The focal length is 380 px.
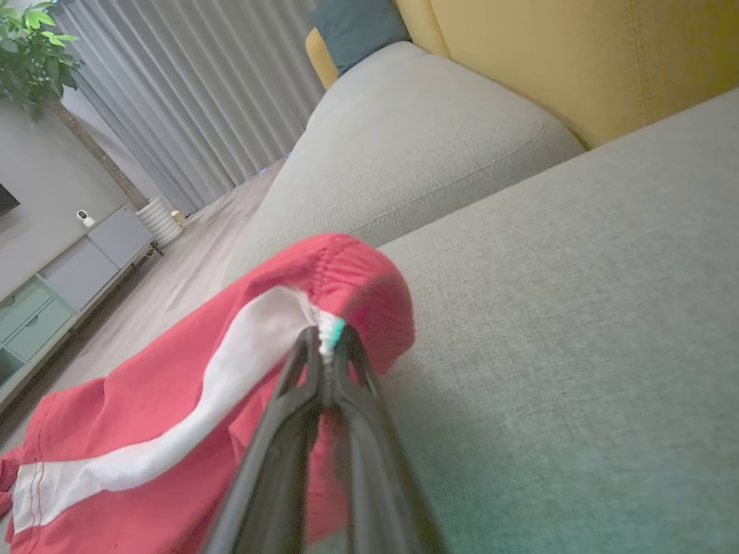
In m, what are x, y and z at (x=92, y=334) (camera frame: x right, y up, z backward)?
(-1.729, -0.353, -2.158)

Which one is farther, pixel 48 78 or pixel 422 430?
pixel 48 78

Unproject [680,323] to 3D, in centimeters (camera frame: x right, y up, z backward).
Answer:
(11.5, -1.8, -15.0)

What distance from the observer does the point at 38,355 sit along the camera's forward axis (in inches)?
70.14

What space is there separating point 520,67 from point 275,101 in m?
3.178

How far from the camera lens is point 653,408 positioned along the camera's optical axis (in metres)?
0.130

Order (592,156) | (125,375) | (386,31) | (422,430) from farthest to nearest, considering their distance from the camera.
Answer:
(386,31) → (592,156) → (125,375) → (422,430)

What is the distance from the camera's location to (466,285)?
22.7 cm

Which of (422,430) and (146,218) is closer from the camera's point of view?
(422,430)

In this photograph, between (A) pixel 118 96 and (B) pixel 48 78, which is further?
(A) pixel 118 96

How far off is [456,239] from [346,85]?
1.652m

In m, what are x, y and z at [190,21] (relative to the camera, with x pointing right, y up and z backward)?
(-1.446, 2.078, -3.038)

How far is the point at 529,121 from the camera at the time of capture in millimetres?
500

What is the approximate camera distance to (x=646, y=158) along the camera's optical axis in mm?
254

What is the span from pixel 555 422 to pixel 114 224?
315.0 centimetres

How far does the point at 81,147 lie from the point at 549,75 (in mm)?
3667

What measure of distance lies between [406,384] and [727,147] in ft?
0.706

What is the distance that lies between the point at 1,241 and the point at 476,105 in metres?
2.891

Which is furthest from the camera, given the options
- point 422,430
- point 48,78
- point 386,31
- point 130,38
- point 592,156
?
point 130,38

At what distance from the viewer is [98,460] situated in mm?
187

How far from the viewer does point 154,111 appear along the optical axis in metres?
3.367

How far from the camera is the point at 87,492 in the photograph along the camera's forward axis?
190 millimetres

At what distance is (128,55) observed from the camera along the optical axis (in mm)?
3135
